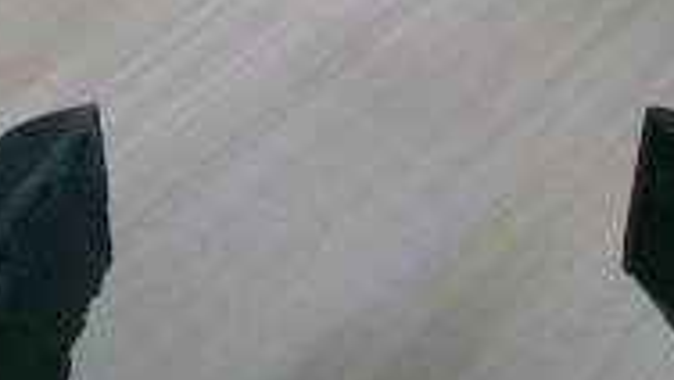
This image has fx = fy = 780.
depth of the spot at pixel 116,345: 15.1 cm
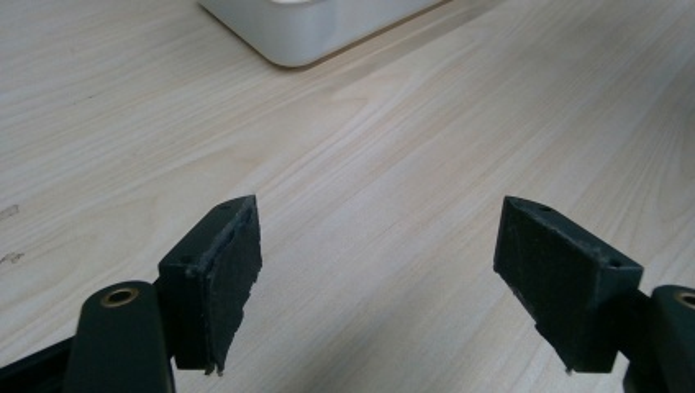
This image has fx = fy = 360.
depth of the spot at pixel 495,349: 14.6 cm
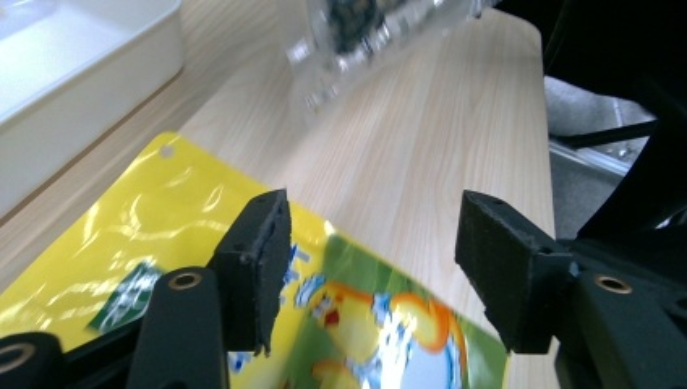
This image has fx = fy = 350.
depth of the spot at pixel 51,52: 22.7 cm
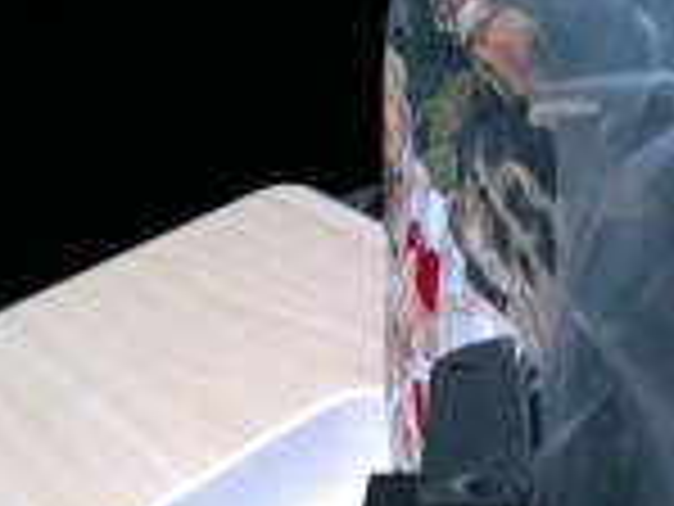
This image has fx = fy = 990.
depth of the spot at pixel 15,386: 56.4 cm
